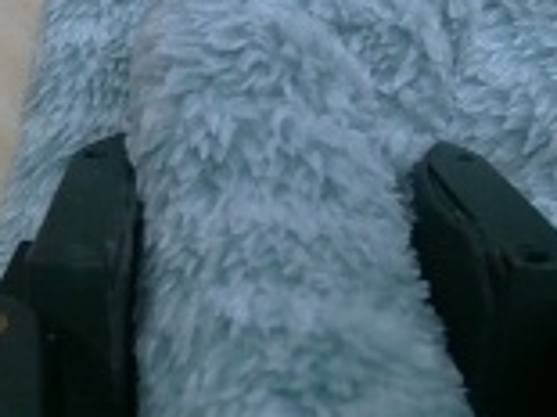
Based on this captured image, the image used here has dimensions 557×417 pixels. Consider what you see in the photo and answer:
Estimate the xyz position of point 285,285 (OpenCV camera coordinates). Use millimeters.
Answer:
(0, 6, 63)

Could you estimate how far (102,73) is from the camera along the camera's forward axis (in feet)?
0.304

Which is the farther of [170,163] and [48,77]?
[48,77]

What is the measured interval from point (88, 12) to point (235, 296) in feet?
0.160

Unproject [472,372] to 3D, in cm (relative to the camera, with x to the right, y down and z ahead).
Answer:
(1.7, 1.4, 7.1)

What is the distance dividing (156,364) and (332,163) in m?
0.023

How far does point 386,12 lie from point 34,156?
0.046m

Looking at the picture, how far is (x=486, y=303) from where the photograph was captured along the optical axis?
6.9cm

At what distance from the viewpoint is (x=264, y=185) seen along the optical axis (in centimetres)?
6.8

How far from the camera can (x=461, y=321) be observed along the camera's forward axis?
0.073 m

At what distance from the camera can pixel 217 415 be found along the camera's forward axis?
0.057 meters

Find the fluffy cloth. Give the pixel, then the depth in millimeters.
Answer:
(375,8), 77 millimeters

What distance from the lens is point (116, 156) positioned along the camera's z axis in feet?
0.267

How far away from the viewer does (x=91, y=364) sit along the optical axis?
6.6 cm

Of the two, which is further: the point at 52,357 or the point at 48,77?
the point at 48,77

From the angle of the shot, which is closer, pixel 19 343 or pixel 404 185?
pixel 19 343

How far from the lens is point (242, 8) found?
0.074 m

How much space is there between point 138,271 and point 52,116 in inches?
1.29
